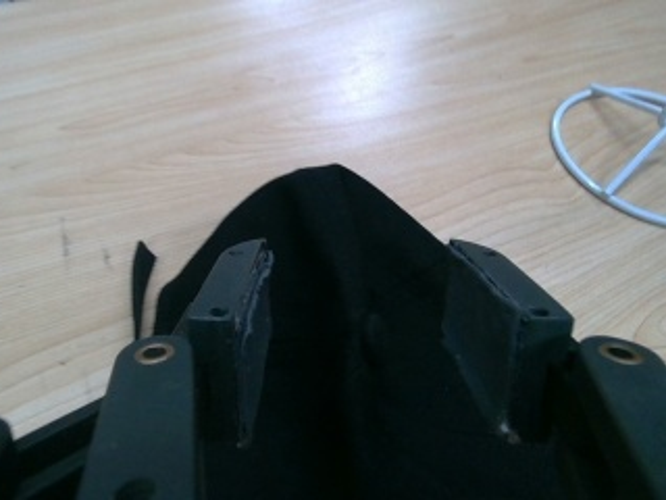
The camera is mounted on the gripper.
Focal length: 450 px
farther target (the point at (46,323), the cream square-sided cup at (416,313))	no cream square-sided cup in this image
